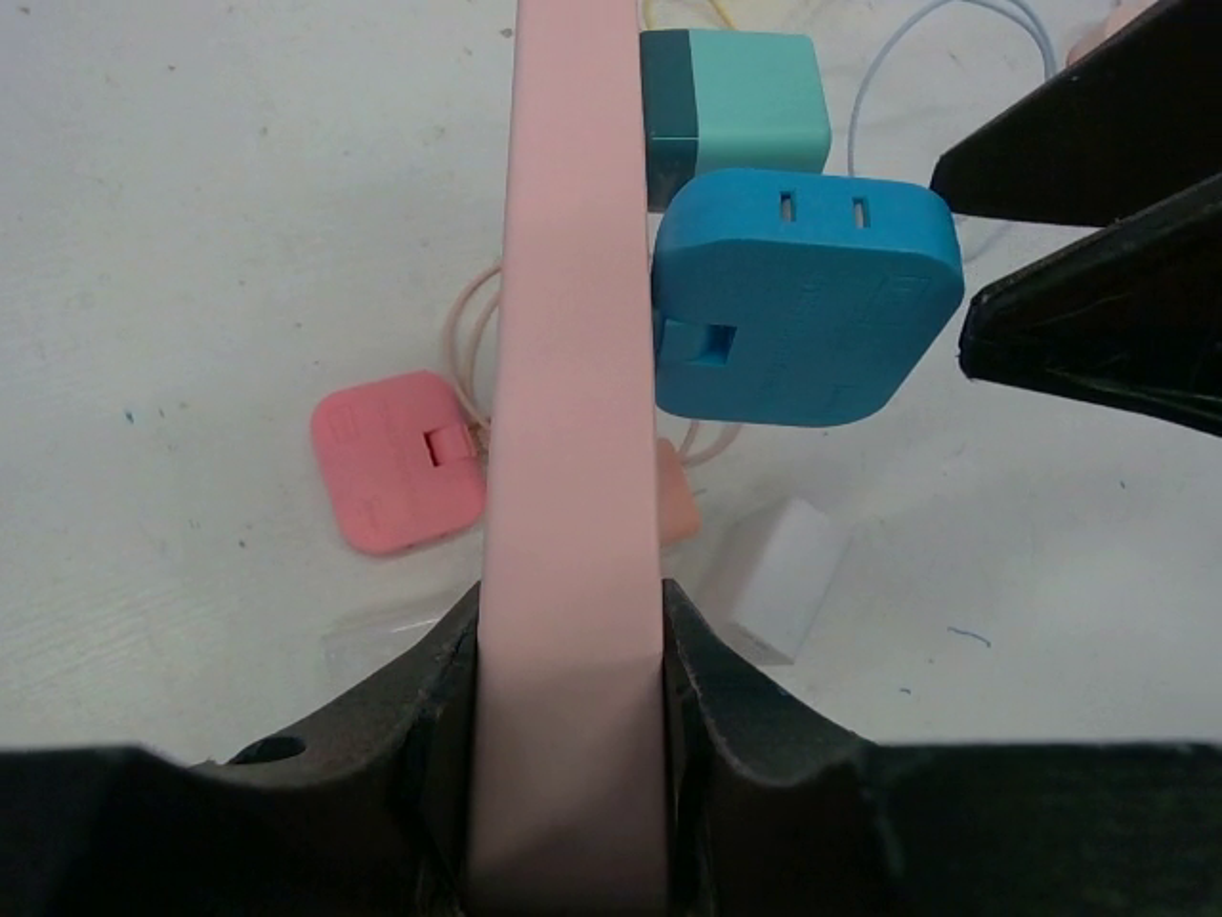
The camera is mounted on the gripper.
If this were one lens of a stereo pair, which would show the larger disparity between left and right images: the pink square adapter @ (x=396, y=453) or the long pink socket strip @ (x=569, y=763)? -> the long pink socket strip
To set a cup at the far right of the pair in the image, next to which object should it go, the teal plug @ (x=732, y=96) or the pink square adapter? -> the teal plug
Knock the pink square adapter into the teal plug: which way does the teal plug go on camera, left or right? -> right
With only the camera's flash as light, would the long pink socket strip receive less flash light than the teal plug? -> no
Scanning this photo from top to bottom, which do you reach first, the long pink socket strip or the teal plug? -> the teal plug
